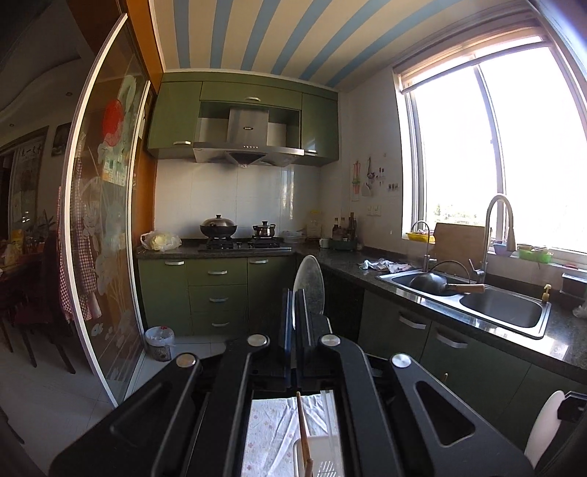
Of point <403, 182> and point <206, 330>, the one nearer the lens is point <403, 182>.
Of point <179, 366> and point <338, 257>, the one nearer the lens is point <179, 366>.
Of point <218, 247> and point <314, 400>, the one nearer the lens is point <314, 400>.
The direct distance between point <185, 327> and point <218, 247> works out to 72 cm.
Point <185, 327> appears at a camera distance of 160 cm.
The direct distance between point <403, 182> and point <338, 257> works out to 71 cm.
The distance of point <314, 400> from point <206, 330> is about 155 cm.
